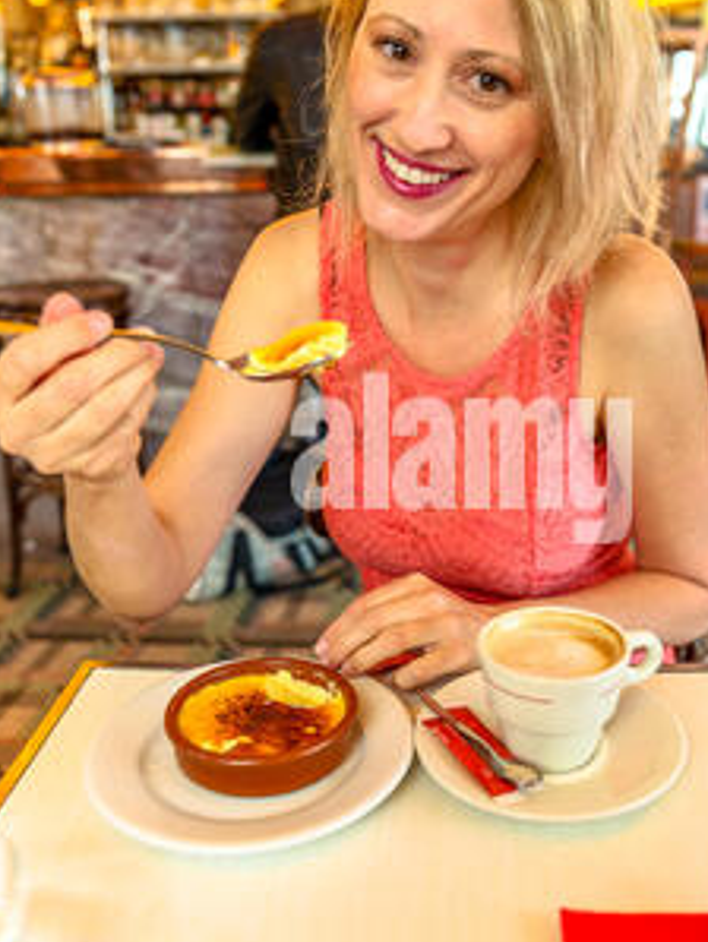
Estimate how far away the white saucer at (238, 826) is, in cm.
84.1
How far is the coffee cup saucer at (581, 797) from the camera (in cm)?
87.5
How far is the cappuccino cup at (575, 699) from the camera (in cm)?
87.5
